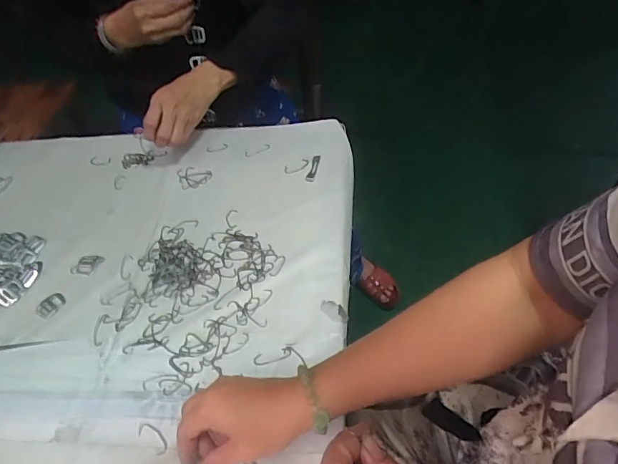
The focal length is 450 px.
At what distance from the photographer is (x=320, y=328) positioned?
490 millimetres

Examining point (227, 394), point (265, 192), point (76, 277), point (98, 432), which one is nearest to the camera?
point (227, 394)

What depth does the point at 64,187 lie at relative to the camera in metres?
0.688

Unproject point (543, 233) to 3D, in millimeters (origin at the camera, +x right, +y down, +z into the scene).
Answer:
(182, 1, 342)

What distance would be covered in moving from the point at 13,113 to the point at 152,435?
101.4 centimetres

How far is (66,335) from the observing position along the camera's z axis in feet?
1.697

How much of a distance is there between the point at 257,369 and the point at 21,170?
54.2 centimetres

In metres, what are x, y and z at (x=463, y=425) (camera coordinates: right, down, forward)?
(0.161, 0.201, 0.460)

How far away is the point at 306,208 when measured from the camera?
61.8 centimetres

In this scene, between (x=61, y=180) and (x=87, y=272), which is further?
(x=61, y=180)

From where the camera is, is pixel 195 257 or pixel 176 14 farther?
pixel 176 14

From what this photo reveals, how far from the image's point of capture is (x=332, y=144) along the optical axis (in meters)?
0.695

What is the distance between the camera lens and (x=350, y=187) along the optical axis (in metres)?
0.641

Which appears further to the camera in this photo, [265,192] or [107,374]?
[265,192]

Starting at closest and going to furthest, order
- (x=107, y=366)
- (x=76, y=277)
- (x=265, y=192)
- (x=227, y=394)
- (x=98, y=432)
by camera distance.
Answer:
(x=227, y=394), (x=98, y=432), (x=107, y=366), (x=76, y=277), (x=265, y=192)

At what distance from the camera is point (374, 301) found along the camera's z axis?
144.3 centimetres

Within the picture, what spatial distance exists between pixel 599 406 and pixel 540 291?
0.413 feet

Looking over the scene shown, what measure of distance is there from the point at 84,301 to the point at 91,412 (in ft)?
0.475

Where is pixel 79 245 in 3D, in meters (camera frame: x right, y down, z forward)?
(-0.311, 0.019, 0.611)

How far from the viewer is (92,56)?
0.771 m

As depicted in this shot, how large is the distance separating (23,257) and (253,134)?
14.39 inches

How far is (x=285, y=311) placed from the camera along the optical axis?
0.507 m

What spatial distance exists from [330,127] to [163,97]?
259 mm
